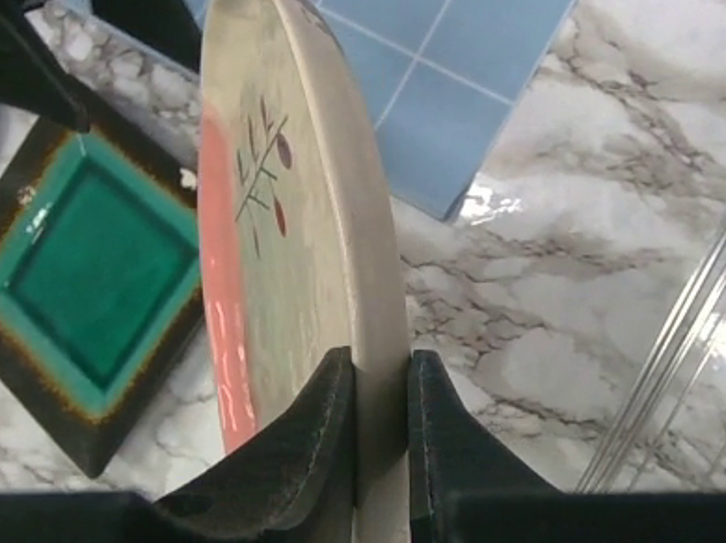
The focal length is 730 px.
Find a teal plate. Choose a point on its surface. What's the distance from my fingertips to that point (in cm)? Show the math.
Where the fingertips would meet: at (386, 368), depth ≈ 14.9 cm
Teal plate: at (69, 285), depth ≈ 52.6 cm
Forward = object depth - fingertip depth = 52.6 - 14.9 = 37.7 cm
Right of the fingertips ≈ -24.5 cm
Down from the fingertips ≈ -1.0 cm
Total distance = sqrt(forward^2 + right^2 + down^2) = sqrt(37.7^2 + (-24.5)^2 + (-1.0)^2) = 45.0 cm
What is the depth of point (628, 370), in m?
0.412
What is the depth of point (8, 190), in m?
0.536
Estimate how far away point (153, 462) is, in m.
0.505
